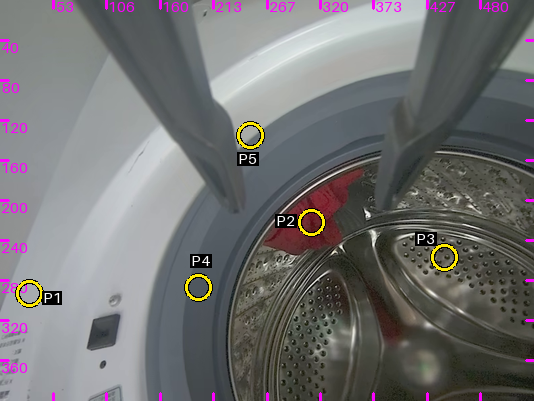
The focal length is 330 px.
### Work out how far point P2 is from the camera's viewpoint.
18.3 inches

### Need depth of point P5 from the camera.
12.0 inches

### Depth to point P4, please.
9.7 inches

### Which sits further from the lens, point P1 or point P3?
point P3

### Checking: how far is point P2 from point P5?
7.8 inches

